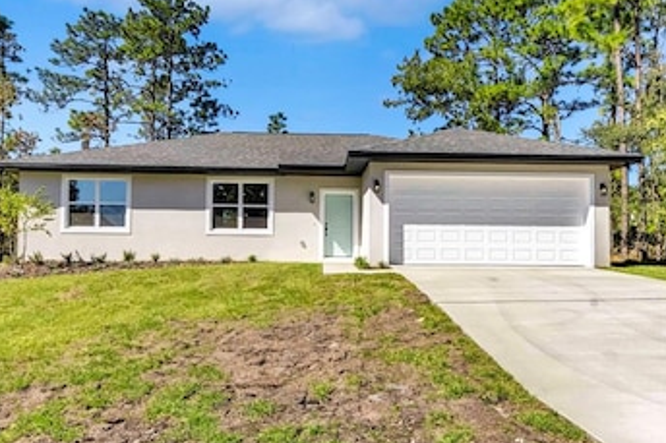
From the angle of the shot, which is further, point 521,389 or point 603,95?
point 603,95

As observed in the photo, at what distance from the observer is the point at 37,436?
3658mm

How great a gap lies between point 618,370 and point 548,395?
3.53 feet

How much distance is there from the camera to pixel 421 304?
7.69 meters

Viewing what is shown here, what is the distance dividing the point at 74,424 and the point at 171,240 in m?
11.2

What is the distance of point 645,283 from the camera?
9.84 metres

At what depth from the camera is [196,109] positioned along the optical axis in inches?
1236

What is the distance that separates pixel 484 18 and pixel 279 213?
1541 cm

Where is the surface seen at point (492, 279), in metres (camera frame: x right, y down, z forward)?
(2.95, 1.07, 10.31)

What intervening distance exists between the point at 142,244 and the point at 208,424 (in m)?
11.6

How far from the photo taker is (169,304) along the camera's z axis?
8.16 metres

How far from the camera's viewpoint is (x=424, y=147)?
13.1 m

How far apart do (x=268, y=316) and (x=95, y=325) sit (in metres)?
2.12

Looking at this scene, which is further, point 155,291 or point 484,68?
point 484,68

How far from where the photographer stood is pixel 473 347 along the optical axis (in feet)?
18.3

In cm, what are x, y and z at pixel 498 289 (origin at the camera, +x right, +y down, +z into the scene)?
(272, 111, 916)

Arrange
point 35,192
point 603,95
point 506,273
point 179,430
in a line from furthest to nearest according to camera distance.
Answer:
point 603,95 > point 35,192 > point 506,273 > point 179,430

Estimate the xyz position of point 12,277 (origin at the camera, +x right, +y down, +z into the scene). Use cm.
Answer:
(-655, 115, 1158)

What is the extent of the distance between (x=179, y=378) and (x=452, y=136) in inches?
437

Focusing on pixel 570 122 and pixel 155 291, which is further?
pixel 570 122

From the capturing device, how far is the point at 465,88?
2448 cm

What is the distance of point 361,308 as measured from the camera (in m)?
7.50

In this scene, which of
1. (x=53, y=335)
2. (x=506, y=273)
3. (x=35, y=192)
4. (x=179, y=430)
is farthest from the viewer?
(x=35, y=192)
